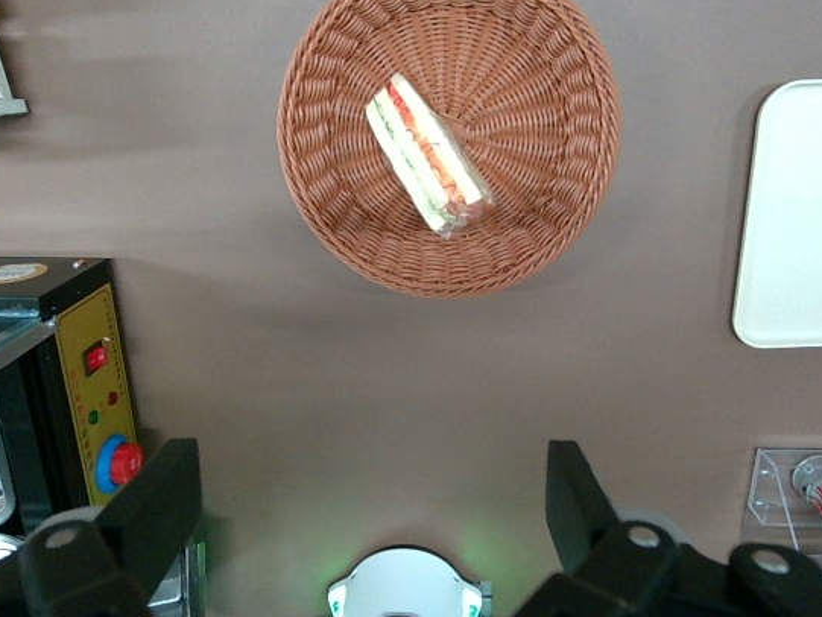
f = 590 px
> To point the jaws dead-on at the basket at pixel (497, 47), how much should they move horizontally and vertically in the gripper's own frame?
right by 8 cm; up by 18 cm
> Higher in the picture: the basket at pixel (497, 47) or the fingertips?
the basket at pixel (497, 47)
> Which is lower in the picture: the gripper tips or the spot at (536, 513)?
the spot at (536, 513)
